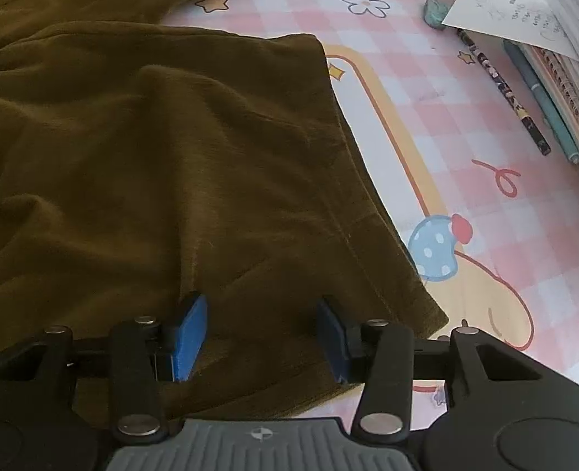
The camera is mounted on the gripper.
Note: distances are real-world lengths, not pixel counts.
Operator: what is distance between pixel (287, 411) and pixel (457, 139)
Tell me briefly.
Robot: Estimated: 7.5 inches.
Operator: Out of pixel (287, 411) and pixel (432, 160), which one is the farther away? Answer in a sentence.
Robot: Pixel (432, 160) is the farther one.
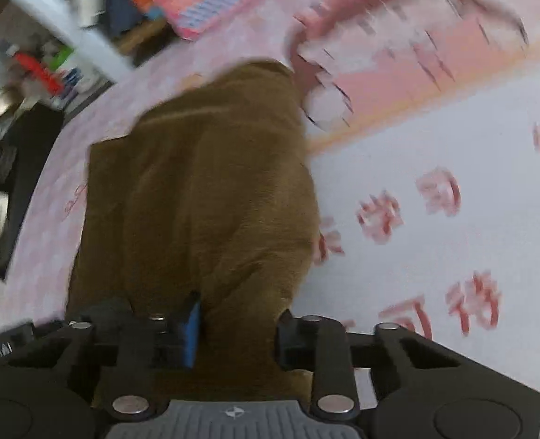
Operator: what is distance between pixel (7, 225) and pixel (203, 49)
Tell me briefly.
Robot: Estimated: 16.1 inches.
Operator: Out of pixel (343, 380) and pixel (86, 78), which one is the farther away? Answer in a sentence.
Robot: Pixel (86, 78) is the farther one.
